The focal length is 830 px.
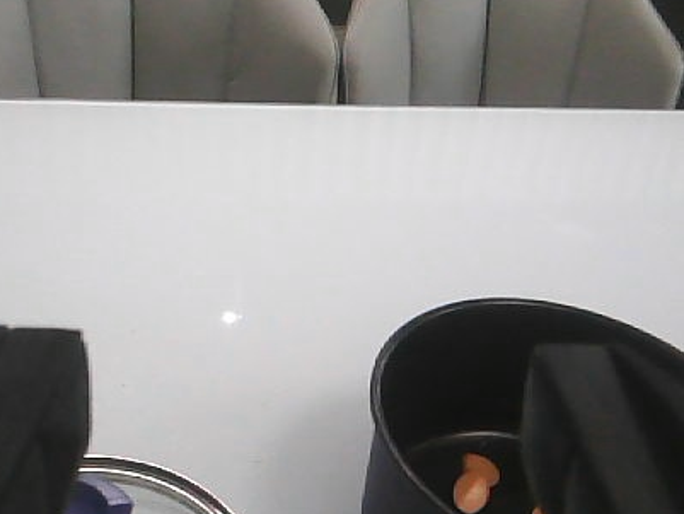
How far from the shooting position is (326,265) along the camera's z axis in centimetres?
60.7

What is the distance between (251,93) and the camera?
42.53 inches

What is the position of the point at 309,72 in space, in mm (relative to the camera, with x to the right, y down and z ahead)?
(-41, -233, 1043)

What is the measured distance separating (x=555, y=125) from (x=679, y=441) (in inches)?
33.32

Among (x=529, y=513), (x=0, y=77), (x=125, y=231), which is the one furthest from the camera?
(x=0, y=77)

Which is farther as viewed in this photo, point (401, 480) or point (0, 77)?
point (0, 77)

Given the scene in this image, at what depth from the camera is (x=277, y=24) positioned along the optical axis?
1.04 metres

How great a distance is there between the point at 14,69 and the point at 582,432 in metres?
1.02

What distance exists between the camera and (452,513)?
31.1 centimetres

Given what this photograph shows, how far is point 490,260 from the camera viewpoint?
63.9cm

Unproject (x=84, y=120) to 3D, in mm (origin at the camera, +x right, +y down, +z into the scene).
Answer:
(-242, -128, 772)

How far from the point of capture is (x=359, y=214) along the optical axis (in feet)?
2.23

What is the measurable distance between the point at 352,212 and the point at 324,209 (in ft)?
0.07

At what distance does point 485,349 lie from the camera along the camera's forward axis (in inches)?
17.28

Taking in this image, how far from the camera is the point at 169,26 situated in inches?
42.26

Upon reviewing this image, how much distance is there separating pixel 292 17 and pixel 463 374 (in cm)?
70.6

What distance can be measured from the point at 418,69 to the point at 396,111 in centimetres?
30.4

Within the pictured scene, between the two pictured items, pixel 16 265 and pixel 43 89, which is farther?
pixel 43 89

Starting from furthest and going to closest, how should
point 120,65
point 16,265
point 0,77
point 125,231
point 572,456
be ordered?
1. point 120,65
2. point 0,77
3. point 125,231
4. point 16,265
5. point 572,456

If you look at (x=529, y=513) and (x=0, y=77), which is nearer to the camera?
(x=529, y=513)

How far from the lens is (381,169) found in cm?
75.4

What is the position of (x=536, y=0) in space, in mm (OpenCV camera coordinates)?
(275, -362, 1173)

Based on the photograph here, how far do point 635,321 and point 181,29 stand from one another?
720 millimetres
